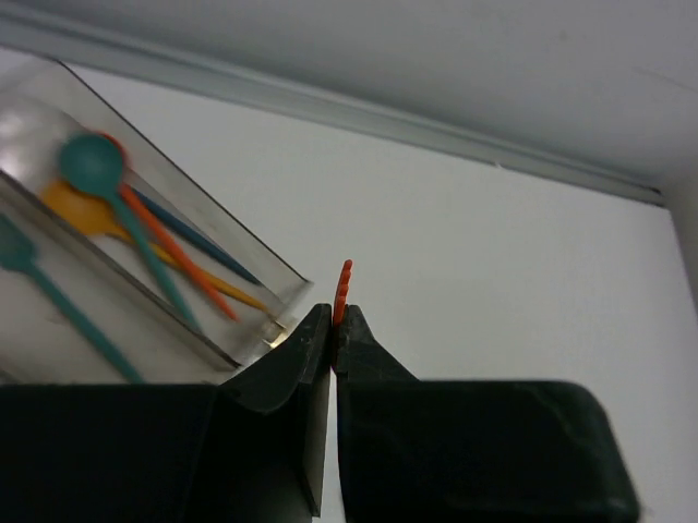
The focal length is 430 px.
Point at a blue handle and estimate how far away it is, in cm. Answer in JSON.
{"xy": [127, 218], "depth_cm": 30.9}
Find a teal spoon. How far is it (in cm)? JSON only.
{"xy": [17, 251], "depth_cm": 28.2}
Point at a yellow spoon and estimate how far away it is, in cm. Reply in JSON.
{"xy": [88, 213], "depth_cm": 30.1}
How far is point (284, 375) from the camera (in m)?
0.085
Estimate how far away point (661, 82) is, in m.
0.508
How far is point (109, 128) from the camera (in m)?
0.324
